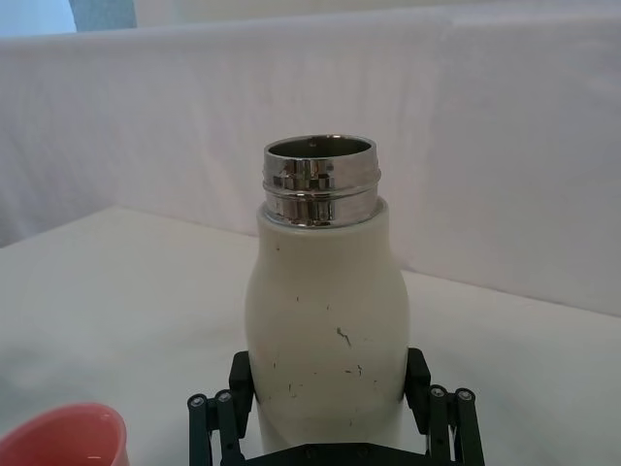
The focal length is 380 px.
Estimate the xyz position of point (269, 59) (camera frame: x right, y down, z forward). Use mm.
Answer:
(-55, -223, 473)

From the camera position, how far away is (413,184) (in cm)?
45.1

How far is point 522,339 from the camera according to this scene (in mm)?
378

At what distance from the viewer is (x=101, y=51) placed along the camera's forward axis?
1.969 feet

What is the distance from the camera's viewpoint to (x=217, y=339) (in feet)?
1.288

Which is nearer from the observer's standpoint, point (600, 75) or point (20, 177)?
point (600, 75)

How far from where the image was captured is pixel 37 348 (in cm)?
38.6

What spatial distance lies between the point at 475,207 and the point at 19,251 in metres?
0.675

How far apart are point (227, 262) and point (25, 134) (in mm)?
598

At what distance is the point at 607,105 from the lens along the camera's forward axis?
1.110 feet

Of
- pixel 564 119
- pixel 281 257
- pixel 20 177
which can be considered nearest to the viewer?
pixel 281 257

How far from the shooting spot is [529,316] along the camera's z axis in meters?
0.413

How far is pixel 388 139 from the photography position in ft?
1.455

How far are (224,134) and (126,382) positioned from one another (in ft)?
1.161

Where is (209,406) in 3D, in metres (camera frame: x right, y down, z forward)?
(-0.040, 0.064, 0.146)

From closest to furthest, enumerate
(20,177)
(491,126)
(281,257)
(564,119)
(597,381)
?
1. (281,257)
2. (597,381)
3. (564,119)
4. (491,126)
5. (20,177)

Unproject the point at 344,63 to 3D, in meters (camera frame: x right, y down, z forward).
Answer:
(0.036, -0.200, 0.432)

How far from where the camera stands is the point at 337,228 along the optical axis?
0.120m

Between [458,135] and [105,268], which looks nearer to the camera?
[458,135]

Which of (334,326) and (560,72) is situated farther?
(560,72)

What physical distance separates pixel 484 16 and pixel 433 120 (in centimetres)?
10.5

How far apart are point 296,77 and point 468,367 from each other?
1.227ft

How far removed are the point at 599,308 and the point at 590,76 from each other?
240mm
